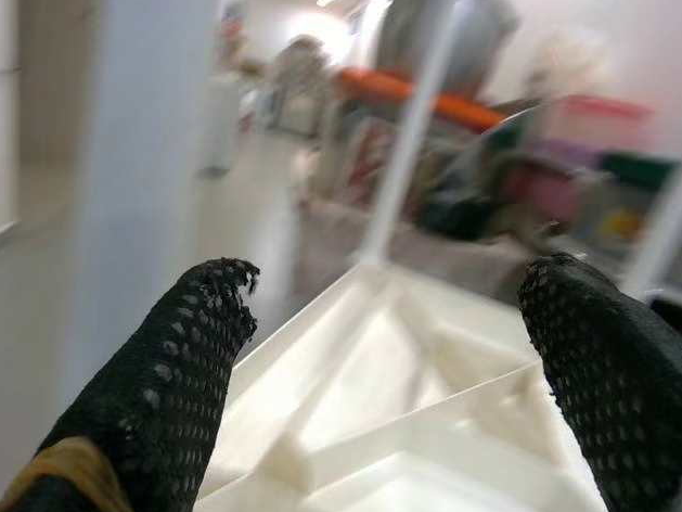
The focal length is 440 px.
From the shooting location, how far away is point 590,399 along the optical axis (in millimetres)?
73

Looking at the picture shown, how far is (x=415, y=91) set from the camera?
0.59 meters

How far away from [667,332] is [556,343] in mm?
20

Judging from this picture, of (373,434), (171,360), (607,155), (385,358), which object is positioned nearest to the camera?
(171,360)

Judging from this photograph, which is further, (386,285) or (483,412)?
(386,285)

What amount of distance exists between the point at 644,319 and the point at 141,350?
7.7 centimetres

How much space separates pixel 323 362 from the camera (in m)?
0.40

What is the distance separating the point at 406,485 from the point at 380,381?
125 millimetres

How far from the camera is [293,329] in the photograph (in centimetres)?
38.9

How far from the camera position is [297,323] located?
39.8 centimetres

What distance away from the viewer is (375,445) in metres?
0.30

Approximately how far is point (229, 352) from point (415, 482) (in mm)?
266

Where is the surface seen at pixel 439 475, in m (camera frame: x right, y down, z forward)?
(0.070, 0.154, 0.312)

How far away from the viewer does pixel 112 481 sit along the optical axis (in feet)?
0.21

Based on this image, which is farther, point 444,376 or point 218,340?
point 444,376

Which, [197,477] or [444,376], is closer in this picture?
[197,477]

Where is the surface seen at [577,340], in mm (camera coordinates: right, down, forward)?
(41, 15, 77)

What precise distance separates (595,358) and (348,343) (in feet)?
1.28

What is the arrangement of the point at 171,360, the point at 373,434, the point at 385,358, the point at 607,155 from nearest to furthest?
the point at 171,360
the point at 373,434
the point at 385,358
the point at 607,155

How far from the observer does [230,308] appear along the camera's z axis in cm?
8.6

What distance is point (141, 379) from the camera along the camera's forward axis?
0.204 ft

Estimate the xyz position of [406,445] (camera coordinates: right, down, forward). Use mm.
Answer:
(47, 137, 321)

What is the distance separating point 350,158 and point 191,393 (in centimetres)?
90.3
